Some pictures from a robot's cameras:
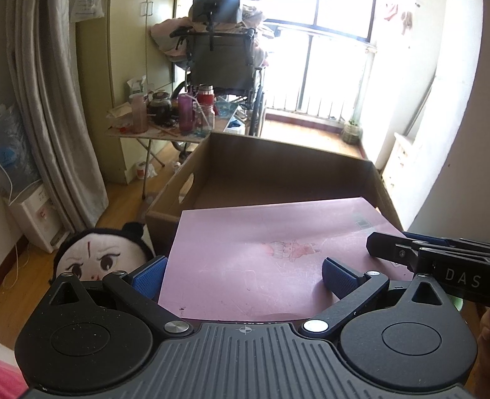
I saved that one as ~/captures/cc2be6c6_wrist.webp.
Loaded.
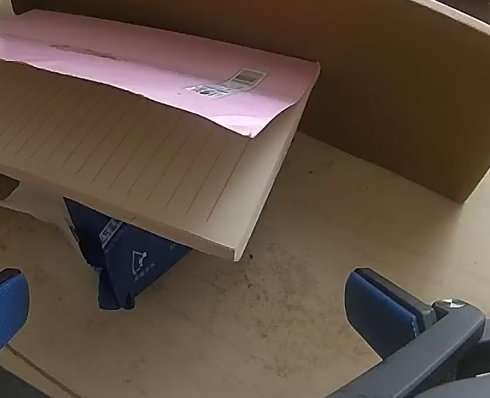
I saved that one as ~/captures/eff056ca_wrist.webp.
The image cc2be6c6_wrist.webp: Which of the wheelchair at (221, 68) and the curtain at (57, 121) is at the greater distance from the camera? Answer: wheelchair
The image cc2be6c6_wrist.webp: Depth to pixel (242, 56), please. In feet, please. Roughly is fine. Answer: 4
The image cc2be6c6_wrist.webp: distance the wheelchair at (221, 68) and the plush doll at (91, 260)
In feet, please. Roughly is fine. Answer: 5
